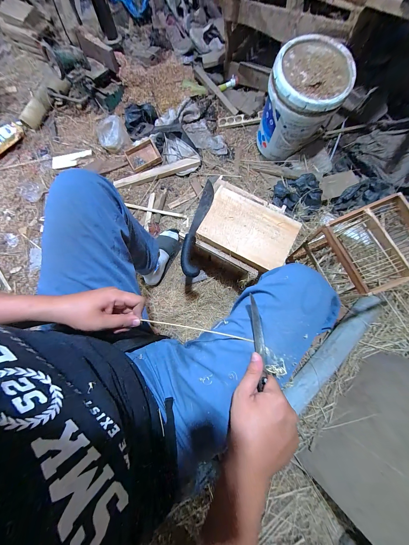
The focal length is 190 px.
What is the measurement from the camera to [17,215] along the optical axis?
0.952m

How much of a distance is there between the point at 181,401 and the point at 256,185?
98.4 centimetres

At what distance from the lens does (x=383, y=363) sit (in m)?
0.666

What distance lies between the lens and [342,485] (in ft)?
1.799

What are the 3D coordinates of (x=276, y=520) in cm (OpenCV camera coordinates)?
(23.1, 79.8, 62.2)

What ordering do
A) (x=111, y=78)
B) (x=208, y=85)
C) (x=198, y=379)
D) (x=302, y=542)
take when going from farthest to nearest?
(x=208, y=85) → (x=111, y=78) → (x=302, y=542) → (x=198, y=379)

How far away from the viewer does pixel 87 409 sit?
0.193 meters

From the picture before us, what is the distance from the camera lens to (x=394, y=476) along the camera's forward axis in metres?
0.501

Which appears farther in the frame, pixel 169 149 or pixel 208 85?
pixel 208 85

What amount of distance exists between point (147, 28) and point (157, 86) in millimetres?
544

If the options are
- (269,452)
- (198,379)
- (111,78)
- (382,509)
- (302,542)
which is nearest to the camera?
(269,452)

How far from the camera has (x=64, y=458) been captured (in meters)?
0.144

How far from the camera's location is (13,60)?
1331mm

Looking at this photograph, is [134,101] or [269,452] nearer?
[269,452]

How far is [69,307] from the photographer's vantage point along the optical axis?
0.298 meters

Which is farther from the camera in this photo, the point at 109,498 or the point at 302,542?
the point at 302,542

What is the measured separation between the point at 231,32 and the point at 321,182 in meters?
0.937

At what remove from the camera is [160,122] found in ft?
3.223

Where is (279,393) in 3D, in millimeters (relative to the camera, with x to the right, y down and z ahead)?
(106, 172, 274)

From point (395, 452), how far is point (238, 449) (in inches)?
24.21

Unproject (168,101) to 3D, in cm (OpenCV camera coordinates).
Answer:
(-20.0, -95.6, 108.3)

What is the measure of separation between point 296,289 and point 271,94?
2.898ft

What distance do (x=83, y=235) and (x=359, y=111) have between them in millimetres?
1529
